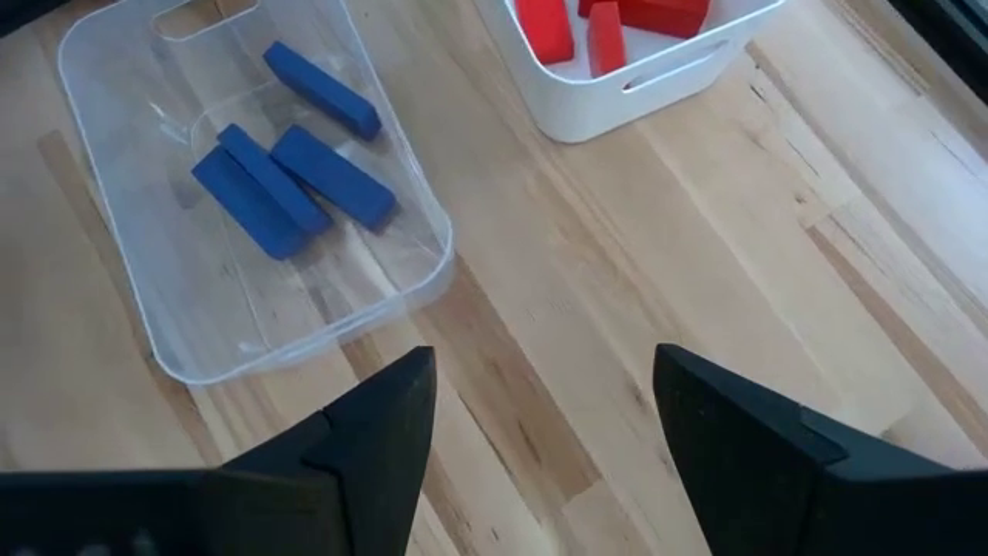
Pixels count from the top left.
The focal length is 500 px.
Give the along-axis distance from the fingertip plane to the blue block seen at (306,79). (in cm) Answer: 22.3
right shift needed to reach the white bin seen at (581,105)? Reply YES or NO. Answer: YES
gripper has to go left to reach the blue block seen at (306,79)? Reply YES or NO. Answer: YES
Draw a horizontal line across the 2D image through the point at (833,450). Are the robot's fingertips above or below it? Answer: above
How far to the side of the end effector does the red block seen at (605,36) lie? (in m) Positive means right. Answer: +0.048
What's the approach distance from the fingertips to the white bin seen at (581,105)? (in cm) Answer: 17.4
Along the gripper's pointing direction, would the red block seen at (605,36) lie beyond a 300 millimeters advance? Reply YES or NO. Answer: NO
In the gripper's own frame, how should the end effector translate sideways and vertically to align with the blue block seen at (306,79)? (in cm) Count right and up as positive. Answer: -12.9, +6.3
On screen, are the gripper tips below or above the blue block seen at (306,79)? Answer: below
